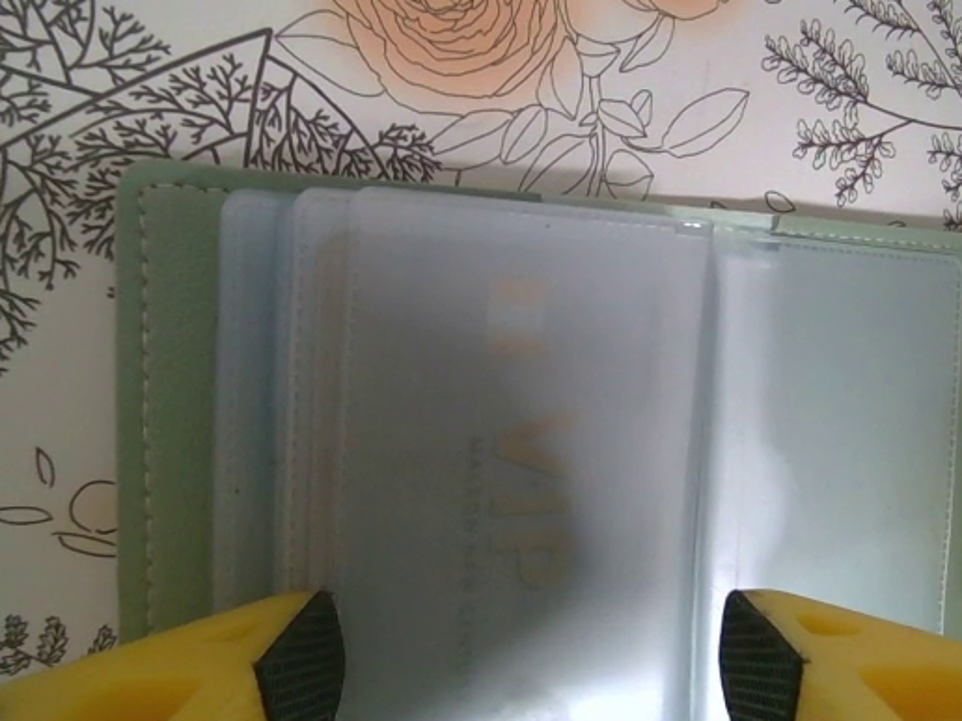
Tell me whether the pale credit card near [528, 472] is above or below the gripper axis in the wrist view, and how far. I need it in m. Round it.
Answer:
Up: 0.01 metres
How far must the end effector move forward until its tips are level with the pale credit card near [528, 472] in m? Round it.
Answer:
0.02 metres
